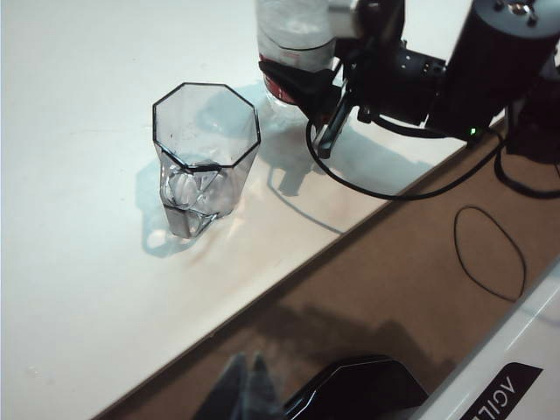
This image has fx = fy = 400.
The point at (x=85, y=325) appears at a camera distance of 314 mm.
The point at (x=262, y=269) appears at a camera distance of 362 mm.
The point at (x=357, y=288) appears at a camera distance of 1007 mm.
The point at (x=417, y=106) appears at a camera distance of 327 mm.
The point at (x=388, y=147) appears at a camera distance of 454 mm.
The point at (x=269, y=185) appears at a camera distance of 402 mm.
